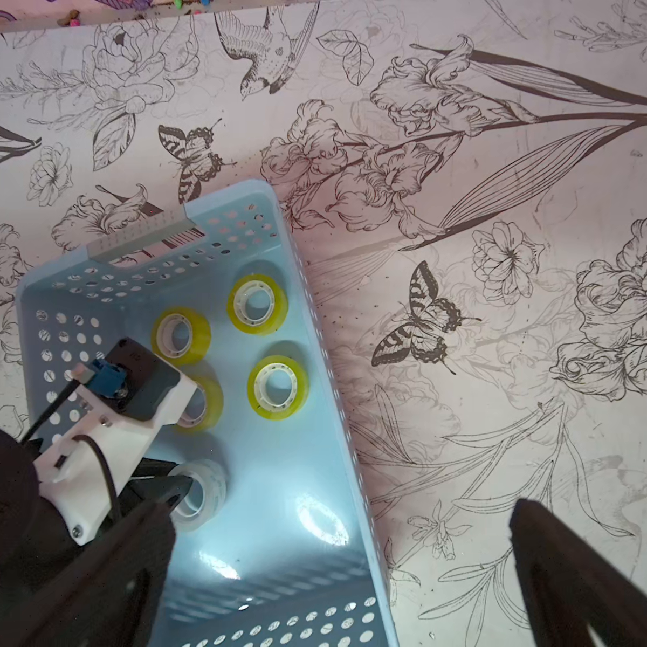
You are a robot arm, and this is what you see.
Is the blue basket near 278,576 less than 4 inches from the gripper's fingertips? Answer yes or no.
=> no
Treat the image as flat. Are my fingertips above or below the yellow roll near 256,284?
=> below
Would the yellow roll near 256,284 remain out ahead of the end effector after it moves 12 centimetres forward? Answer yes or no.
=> yes
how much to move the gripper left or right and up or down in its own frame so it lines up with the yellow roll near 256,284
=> 2.9 inches left, then 1.1 inches down
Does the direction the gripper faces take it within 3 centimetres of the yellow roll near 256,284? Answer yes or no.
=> no
